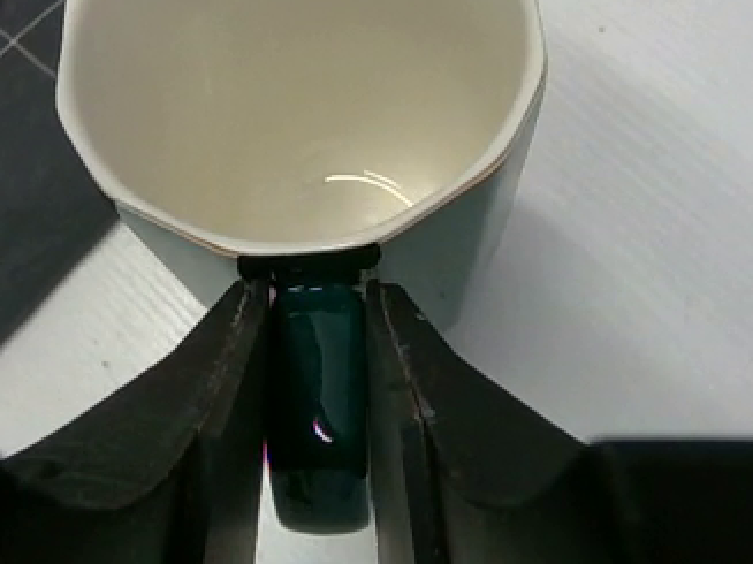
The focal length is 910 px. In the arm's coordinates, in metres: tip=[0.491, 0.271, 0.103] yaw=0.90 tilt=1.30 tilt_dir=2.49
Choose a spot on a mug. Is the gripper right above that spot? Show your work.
Mug: pixel (305, 67)
Going straight down, the gripper lands at: (314, 300)
Error right in the image: about -0.004 m
Error up in the image: about 0.055 m
Image right, in the arm's axes = (cos(yaw), sin(yaw)) = (cos(0.90), sin(0.90)) = (0.622, 0.783)
Image up, in the arm's axes = (-sin(yaw), cos(yaw)) = (-0.783, 0.622)
Move = error right * image right + error up * image up = -0.004 * (0.622, 0.783) + 0.055 * (-0.783, 0.622) = (-0.046, 0.031) m
Target = tip + move = (0.491, 0.271) + (-0.046, 0.031) = (0.445, 0.302) m
Length of the move = sqrt((-0.046)^2 + 0.031^2) = 0.055 m
Lined up (within 0.02 m)? 0.055 >= 0.02, so no
